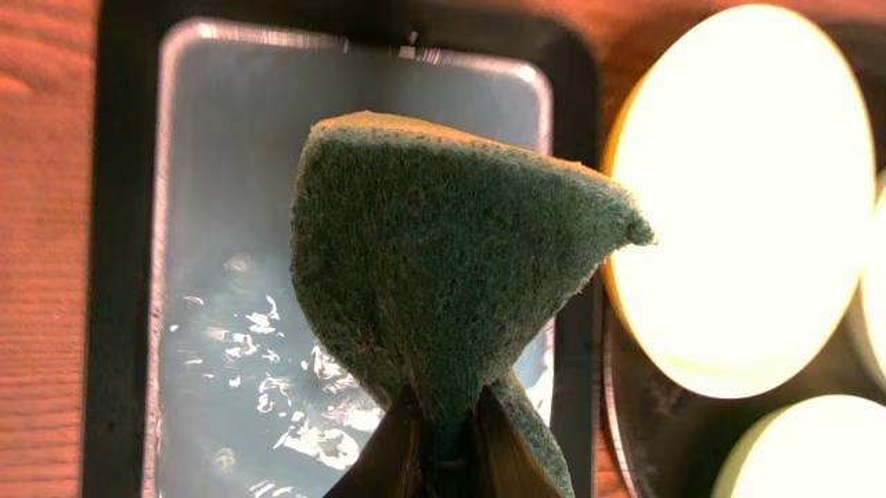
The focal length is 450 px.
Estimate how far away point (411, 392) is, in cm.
8.6
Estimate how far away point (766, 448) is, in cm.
23.8
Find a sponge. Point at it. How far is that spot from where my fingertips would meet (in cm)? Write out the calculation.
Where the fingertips would meet: pixel (442, 408), depth ≈ 9.5 cm
Sponge: pixel (460, 228), depth ≈ 8.0 cm
Ahead = object depth - fingertip depth = 8.0 - 9.5 = -1.5 cm
Right of the fingertips ≈ 0.3 cm
Down from the fingertips ≈ -3.7 cm
Distance = √(ahead² + right² + down²) = √((-1.5)² + 0.3² + (-3.7)²) = 4.0 cm
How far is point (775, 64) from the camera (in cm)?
22.8
